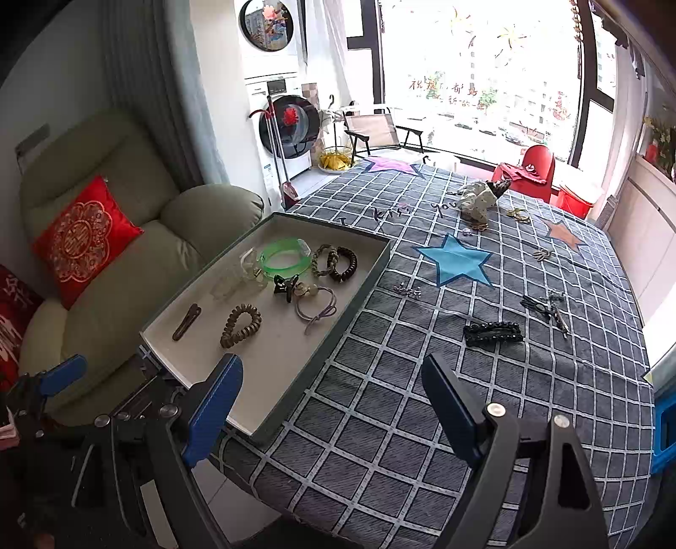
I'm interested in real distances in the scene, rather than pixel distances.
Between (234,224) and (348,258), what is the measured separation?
402mm

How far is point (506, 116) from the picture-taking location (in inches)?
53.48

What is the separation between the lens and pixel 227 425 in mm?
216

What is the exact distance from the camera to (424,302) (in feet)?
1.01

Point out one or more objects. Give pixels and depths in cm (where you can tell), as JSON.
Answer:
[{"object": "lilac hair tie", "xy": [318, 311]}, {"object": "green translucent bangle", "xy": [284, 261]}, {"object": "shallow grey-walled tray", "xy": [372, 270], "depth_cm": 30.6}, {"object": "brown coil bracelet", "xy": [241, 325]}, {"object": "brown snap hair clip", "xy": [186, 322], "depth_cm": 30.7}, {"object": "dark bead bracelet", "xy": [343, 265]}]

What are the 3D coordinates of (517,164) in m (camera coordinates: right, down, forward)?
(1.477, -0.981, 1.480)

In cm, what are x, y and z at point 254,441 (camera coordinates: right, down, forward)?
(-6.4, 12.9, 18.6)

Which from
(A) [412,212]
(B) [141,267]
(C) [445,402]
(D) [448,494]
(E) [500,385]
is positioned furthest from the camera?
(B) [141,267]

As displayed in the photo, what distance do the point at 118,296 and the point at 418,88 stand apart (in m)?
2.37

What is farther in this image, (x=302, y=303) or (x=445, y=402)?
(x=302, y=303)

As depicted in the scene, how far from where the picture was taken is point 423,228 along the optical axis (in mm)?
416

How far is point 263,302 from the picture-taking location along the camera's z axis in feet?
1.06

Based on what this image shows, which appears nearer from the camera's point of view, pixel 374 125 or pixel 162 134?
pixel 162 134

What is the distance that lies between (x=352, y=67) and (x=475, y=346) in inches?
90.95

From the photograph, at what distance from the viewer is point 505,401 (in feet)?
0.67

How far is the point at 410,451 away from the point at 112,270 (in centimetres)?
85.6

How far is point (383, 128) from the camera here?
5.211 feet

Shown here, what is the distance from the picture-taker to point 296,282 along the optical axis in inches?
13.51
